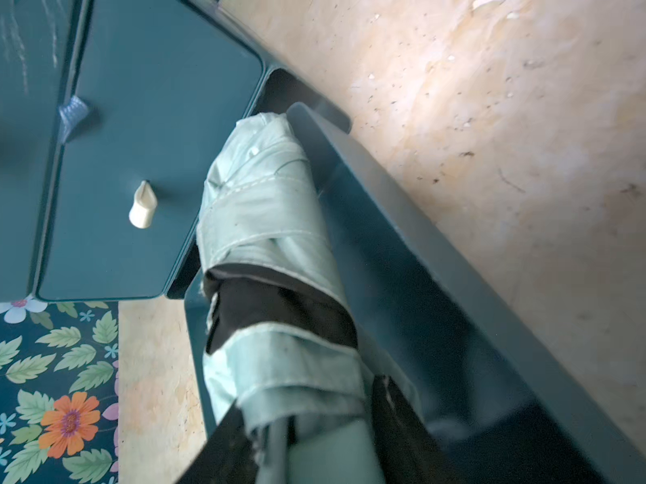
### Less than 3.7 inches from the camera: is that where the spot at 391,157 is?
No.

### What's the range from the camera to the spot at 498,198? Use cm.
13

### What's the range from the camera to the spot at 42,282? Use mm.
153

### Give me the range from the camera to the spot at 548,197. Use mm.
120

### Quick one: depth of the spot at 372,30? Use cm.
20

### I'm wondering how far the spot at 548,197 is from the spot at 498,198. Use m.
0.02

